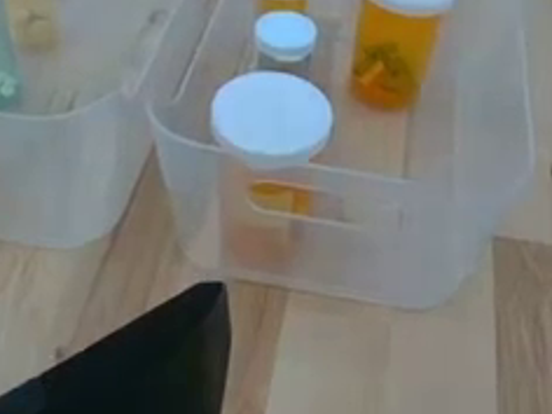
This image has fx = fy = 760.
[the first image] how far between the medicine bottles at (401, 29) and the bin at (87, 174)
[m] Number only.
0.160
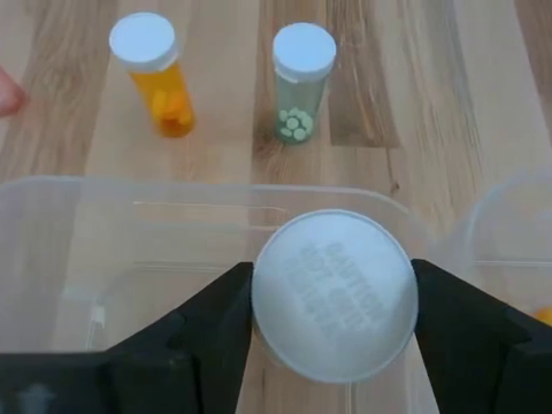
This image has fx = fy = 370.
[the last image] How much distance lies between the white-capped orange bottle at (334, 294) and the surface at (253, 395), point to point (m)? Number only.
0.095
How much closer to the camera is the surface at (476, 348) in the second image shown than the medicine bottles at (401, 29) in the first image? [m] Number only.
0.287
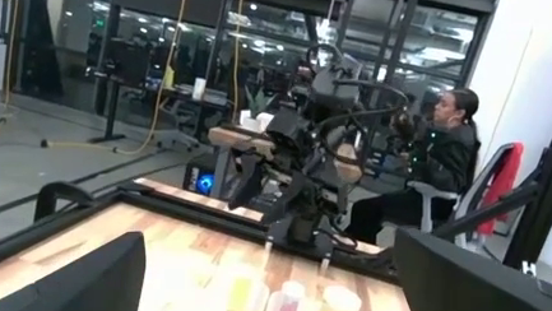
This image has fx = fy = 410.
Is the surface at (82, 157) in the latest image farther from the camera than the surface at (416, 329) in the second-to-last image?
yes
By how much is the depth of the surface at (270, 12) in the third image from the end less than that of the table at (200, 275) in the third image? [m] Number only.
0.269
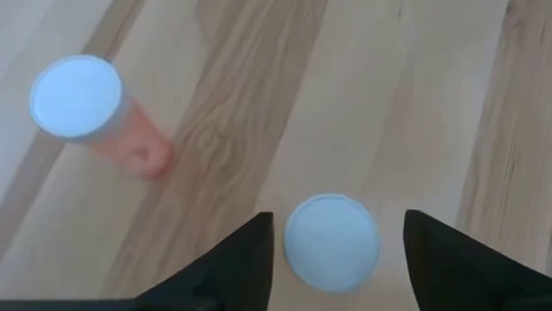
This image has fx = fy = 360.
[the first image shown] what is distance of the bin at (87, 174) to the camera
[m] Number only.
0.290
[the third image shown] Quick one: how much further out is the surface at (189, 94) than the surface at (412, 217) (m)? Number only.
1.433
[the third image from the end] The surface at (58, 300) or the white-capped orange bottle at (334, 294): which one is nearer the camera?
white-capped orange bottle at (334, 294)
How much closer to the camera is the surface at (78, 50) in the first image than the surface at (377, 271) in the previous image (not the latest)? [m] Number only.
0.356
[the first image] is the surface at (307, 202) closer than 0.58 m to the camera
yes
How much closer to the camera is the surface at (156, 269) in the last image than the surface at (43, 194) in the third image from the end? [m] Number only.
0.040
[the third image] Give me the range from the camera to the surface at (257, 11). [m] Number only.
4.219
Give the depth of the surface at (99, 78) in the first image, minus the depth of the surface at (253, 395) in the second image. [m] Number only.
0.230
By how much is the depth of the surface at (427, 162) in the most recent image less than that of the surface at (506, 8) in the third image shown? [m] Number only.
3.768
